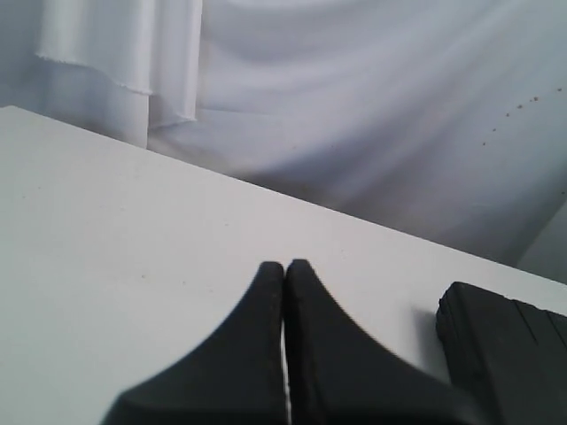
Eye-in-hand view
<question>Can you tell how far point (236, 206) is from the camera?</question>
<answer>The camera is 64.0 cm from point (236, 206).</answer>
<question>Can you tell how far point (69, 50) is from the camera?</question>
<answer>The camera is 80.2 cm from point (69, 50).</answer>
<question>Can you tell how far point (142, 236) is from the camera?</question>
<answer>The camera is 51.9 cm from point (142, 236).</answer>
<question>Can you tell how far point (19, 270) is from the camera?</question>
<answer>The camera is 42.4 cm from point (19, 270).</answer>
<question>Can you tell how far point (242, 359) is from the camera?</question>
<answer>The camera is 6.8 cm from point (242, 359).</answer>
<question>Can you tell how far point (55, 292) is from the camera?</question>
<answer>The camera is 41.1 cm from point (55, 292).</answer>
